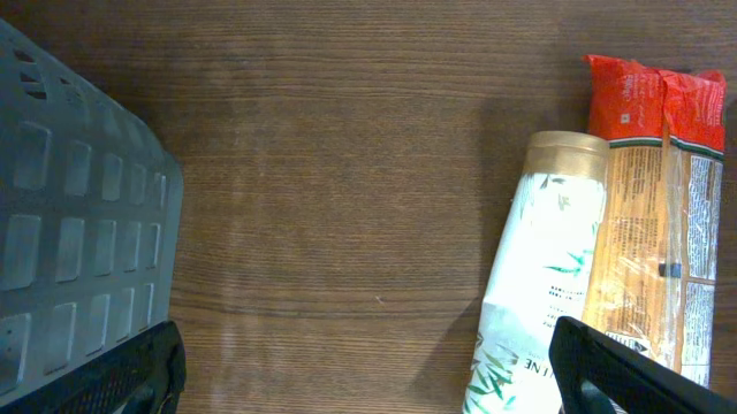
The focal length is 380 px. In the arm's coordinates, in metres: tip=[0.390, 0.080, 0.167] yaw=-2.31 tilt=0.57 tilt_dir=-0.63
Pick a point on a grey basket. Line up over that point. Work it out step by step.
Grey basket: pixel (90, 176)
Going straight down, the gripper lands at: (384, 283)
Error right in the image ≈ -0.131 m
Error up in the image ≈ 0.054 m
Image right, in the arm's axes = (cos(yaw), sin(yaw)) = (cos(-2.31), sin(-2.31)) = (-0.674, -0.739)
Image up, in the arm's axes = (-sin(yaw), cos(yaw)) = (0.739, -0.674)
Move = error right * image right + error up * image up = -0.131 * (-0.674, -0.739) + 0.054 * (0.739, -0.674) = (0.128, 0.060) m
Target = tip + move = (0.390, 0.080) + (0.128, 0.060) = (0.518, 0.140) m
Distance to move = sqrt(0.128^2 + 0.060^2) = 0.141 m
Lined up to begin with (within 0.02 m)? 0.141 >= 0.02, so no
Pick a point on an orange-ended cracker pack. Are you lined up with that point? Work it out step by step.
Orange-ended cracker pack: pixel (656, 105)
Going straight down, the gripper lands at: (384, 283)
Error right in the image ≈ 0.171 m
Error up in the image ≈ 0.115 m
Image right, in the arm's axes = (cos(yaw), sin(yaw)) = (cos(-2.31), sin(-2.31)) = (-0.674, -0.739)
Image up, in the arm's axes = (-sin(yaw), cos(yaw)) = (0.739, -0.674)
Move = error right * image right + error up * image up = 0.171 * (-0.674, -0.739) + 0.115 * (0.739, -0.674) = (-0.030, -0.204) m
Target = tip + move = (0.390, 0.080) + (-0.030, -0.204) = (0.360, -0.124) m
Distance to move = sqrt((-0.030)^2 + (-0.204)^2) = 0.206 m
Lined up (within 0.02 m)? 0.206 >= 0.02, so no
